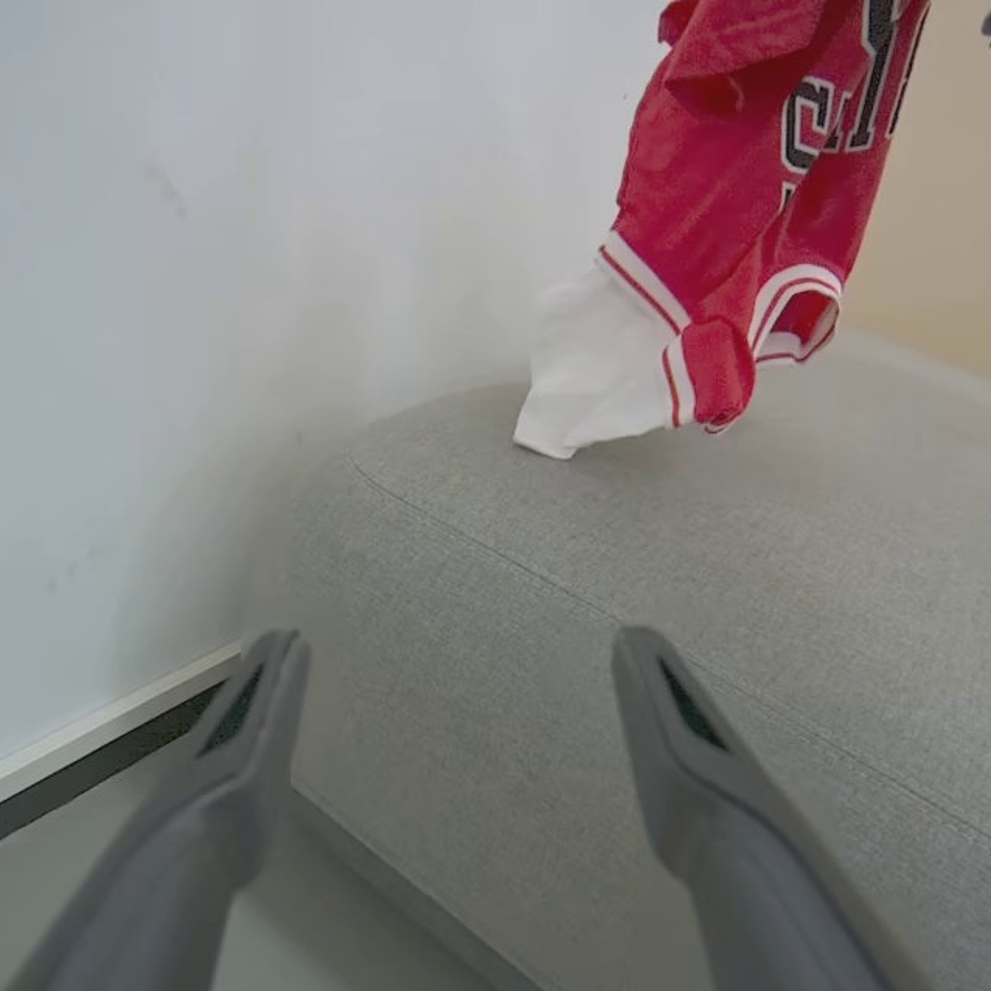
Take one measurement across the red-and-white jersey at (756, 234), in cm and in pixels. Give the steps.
Actual size ≈ 13.0 cm
Opposite edges: (618, 192), (854, 264)
Size in pixels = √((854 − 618)² + (264 − 192)²) = 247 px
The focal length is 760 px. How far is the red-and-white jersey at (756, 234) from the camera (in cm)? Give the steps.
Distance = focal length × actual size ÷ size in pixels = 760 × 13.0 ÷ 247 = 40.0 cm
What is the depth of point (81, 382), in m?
0.44
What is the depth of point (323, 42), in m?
0.46
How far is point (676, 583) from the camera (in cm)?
38.7
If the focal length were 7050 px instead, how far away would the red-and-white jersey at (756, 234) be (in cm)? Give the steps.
Distance = focal length × actual size ÷ size in pixels = 7050 × 13.0 ÷ 247 = 371.1 cm
